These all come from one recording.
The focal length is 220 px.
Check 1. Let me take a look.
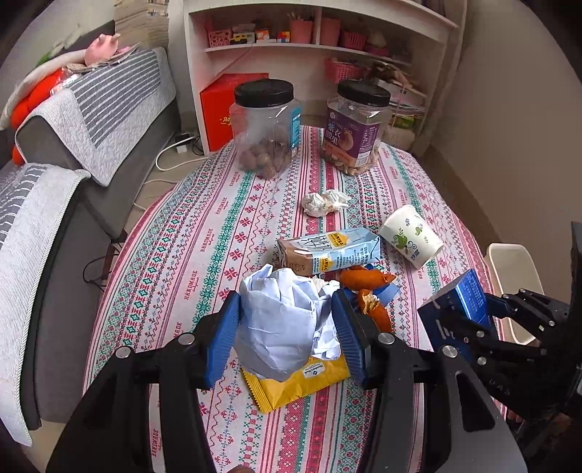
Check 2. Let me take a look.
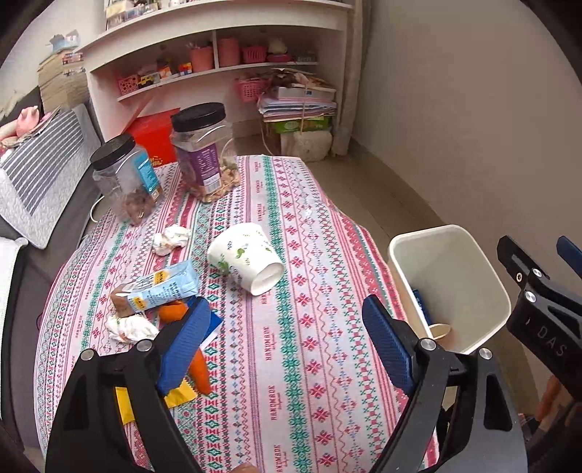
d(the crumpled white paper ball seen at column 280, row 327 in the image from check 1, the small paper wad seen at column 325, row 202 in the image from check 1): 24.1 centimetres.
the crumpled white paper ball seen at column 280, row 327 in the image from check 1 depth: 10.3 centimetres.
